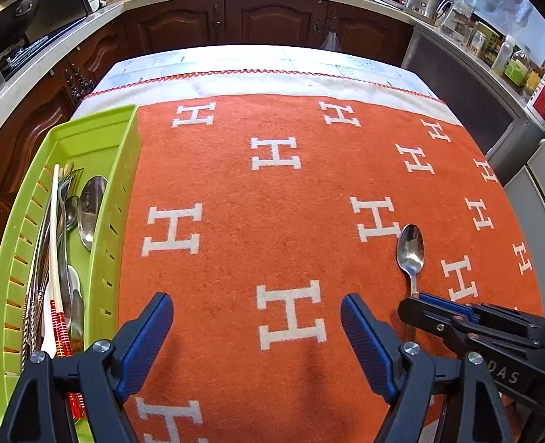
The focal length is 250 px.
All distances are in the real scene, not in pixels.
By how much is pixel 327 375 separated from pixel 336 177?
16.9cm

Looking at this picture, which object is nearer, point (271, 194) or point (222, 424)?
point (222, 424)

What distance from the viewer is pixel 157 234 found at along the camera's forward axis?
0.589 ft

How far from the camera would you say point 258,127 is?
9.88 inches

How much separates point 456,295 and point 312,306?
5.78 inches

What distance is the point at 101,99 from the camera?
10.68 inches

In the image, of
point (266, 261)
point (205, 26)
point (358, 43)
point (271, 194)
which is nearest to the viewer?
point (266, 261)

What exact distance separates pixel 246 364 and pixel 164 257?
0.097 m

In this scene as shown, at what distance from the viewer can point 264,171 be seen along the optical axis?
221 mm

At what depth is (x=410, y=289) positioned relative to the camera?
6.99 inches

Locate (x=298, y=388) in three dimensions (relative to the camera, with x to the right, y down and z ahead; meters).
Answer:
(0.019, 0.109, 0.135)

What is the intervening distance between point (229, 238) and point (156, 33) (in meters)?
0.891

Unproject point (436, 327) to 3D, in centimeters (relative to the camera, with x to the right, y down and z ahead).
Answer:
(10.7, 6.6, 12.3)

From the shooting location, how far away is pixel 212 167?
21.8 cm

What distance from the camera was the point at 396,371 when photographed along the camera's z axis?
63mm

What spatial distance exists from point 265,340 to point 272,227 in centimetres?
8.5

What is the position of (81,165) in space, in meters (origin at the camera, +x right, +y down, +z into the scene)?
(-0.206, -0.065, 0.207)

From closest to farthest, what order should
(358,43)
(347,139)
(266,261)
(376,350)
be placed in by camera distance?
(376,350) < (266,261) < (347,139) < (358,43)

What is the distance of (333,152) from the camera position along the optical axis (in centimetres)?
24.3

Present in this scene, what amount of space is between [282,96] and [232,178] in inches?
5.93

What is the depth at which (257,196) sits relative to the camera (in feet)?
0.677

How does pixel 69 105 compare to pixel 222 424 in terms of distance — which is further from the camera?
pixel 69 105

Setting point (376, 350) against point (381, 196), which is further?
point (381, 196)
